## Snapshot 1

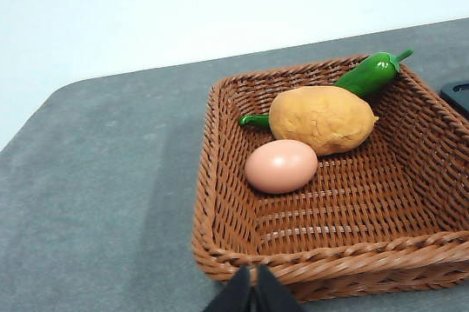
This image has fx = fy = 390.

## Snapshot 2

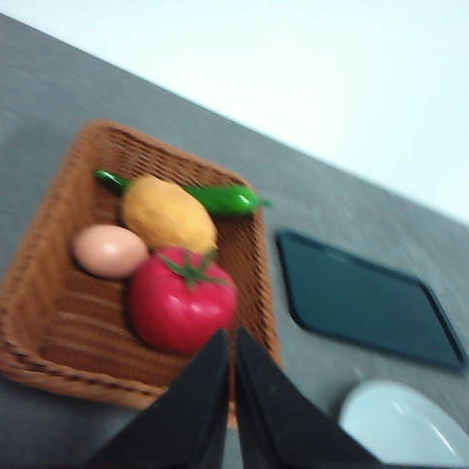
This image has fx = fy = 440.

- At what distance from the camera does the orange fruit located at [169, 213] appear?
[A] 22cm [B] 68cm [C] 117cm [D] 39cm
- [D]
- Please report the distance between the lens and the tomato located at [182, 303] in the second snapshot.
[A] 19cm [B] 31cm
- [B]
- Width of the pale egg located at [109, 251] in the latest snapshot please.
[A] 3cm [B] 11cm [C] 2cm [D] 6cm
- [D]
